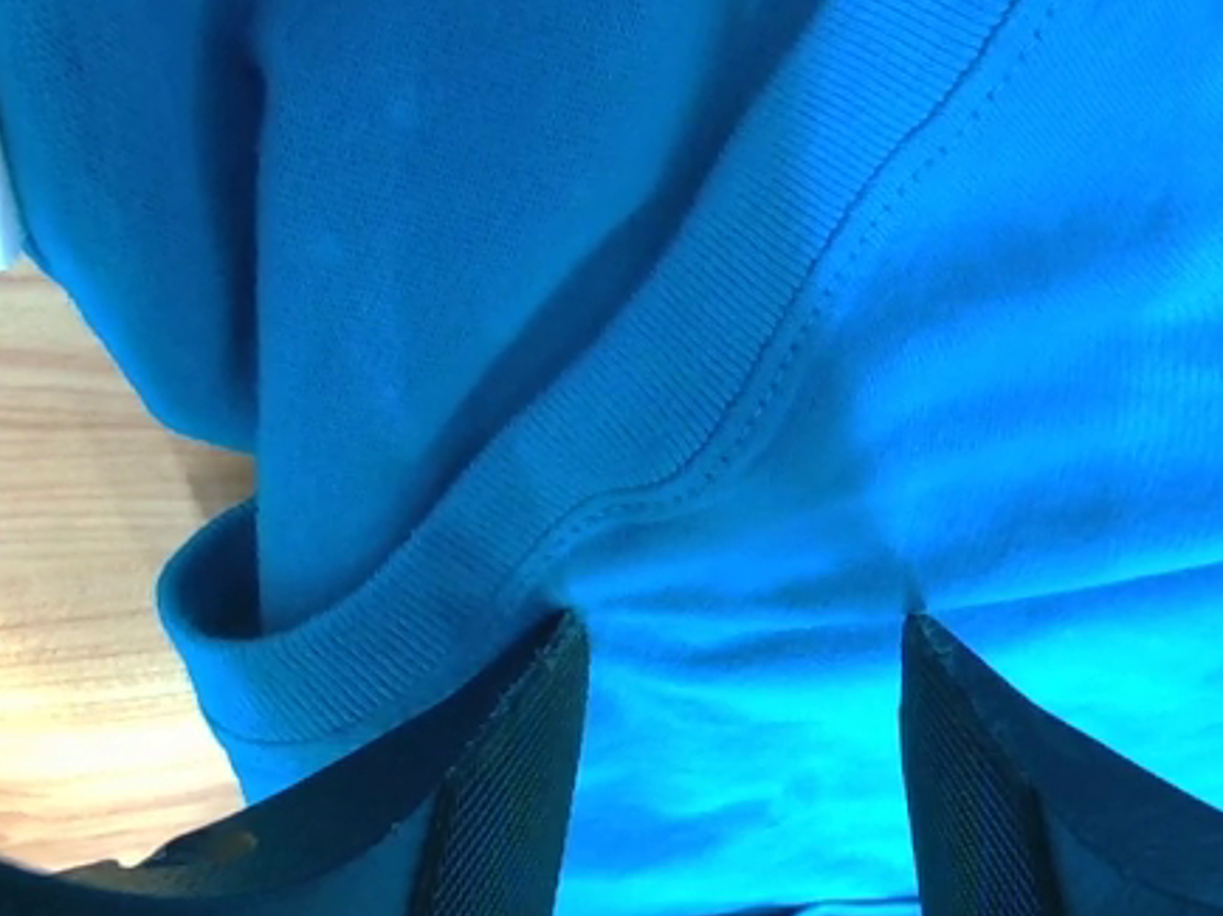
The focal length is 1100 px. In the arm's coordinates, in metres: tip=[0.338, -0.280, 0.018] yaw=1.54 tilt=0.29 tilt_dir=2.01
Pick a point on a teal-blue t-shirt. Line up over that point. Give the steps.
Teal-blue t-shirt: pixel (736, 232)
Spot straight below the gripper: (738, 644)
Offset right in the image ≈ 0.000 m
Offset up in the image ≈ 0.063 m
Image right, in the arm's axes = (cos(yaw), sin(yaw)) = (cos(1.54), sin(1.54)) = (0.031, 1.000)
Image up, in the arm's axes = (-sin(yaw), cos(yaw)) = (-1.000, 0.031)
Move = offset right * image right + offset up * image up = 0.000 * (0.031, 1.000) + 0.063 * (-1.000, 0.031) = (-0.063, 0.002) m
New position = tip + move = (0.338, -0.280) + (-0.063, 0.002) = (0.275, -0.278) m
Distance to move = sqrt((-0.063)^2 + 0.002^2) = 0.063 m
Lined up to begin with (within 0.02 m)? 0.063 >= 0.02, so no
